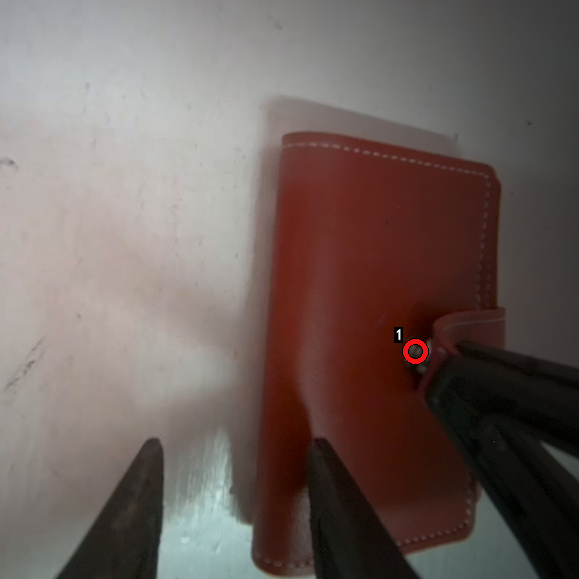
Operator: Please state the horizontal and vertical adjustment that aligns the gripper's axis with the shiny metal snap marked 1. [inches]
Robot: right 2.0 inches, then up 0.4 inches
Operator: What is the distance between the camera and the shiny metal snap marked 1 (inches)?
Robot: 4.5 inches
